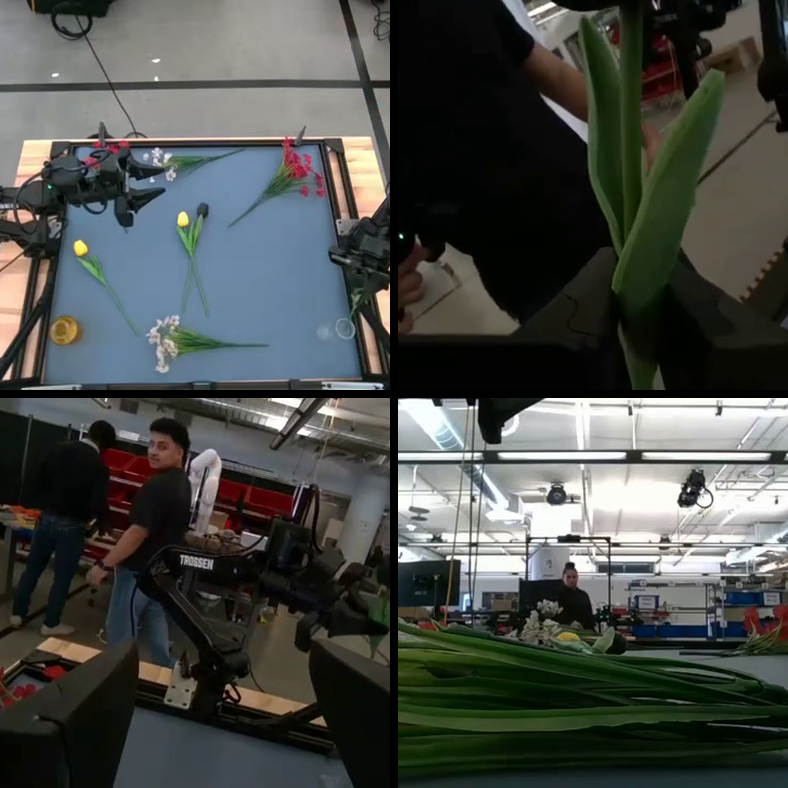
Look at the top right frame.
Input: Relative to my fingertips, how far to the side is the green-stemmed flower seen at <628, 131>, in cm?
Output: Left: 0.4 cm.
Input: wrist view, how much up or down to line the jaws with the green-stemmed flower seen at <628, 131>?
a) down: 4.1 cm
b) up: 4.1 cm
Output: b)
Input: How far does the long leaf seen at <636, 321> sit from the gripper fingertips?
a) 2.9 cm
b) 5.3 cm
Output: a)
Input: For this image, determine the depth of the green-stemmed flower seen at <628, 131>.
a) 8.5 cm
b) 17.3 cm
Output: a)
